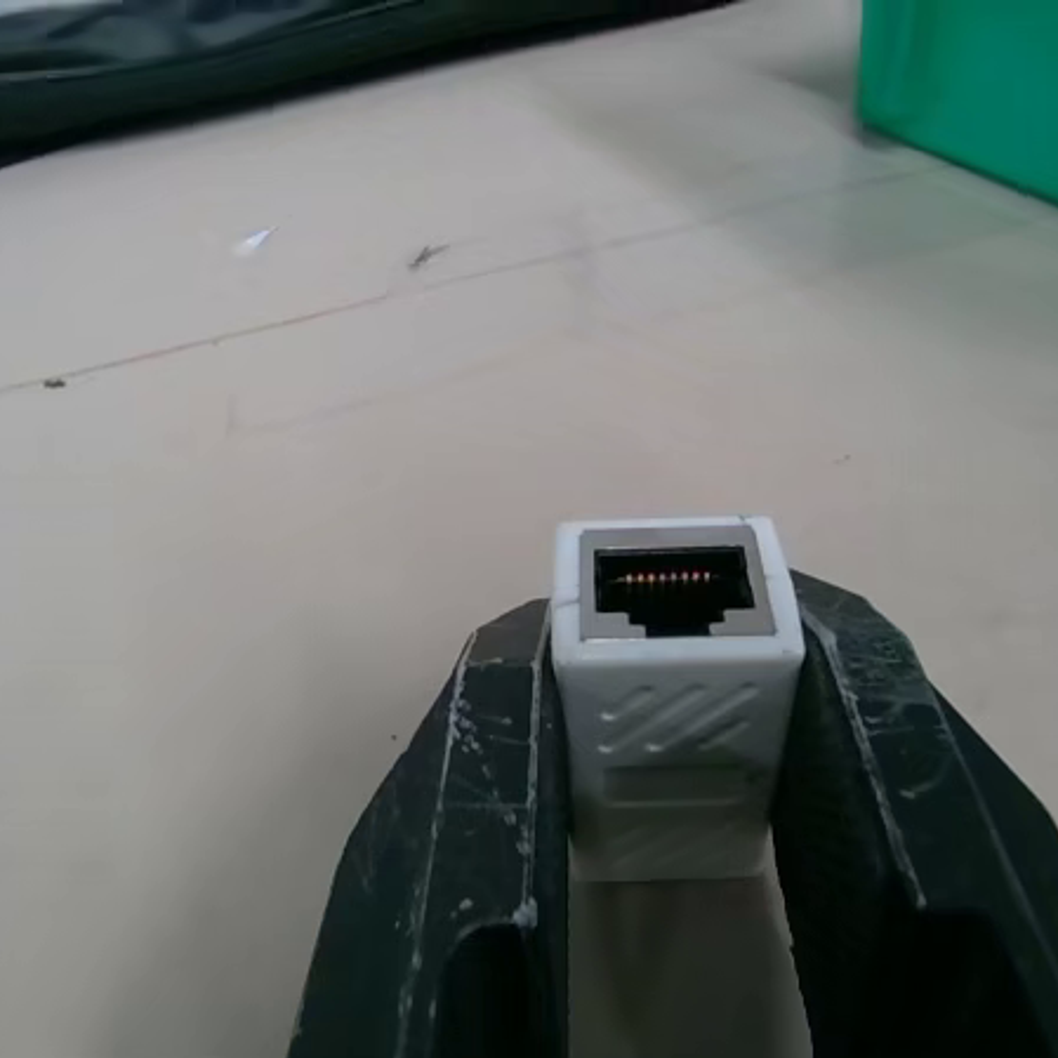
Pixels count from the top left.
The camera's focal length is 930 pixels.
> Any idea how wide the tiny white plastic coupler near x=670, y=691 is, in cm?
1.9 cm.
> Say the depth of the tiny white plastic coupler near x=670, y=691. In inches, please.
3.0 in.
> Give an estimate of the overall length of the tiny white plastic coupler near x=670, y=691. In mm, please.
36 mm.
